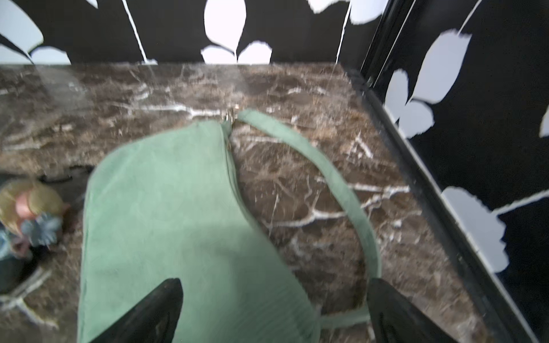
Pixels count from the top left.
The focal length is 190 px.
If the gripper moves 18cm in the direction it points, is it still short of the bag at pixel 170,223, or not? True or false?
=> False
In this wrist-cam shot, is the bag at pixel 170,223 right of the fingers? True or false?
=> False
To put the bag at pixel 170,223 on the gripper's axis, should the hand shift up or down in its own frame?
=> Down
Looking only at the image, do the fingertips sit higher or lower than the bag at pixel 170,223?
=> Lower
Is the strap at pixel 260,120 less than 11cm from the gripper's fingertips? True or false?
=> False
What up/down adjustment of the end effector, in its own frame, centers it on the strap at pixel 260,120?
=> Up 2.9cm
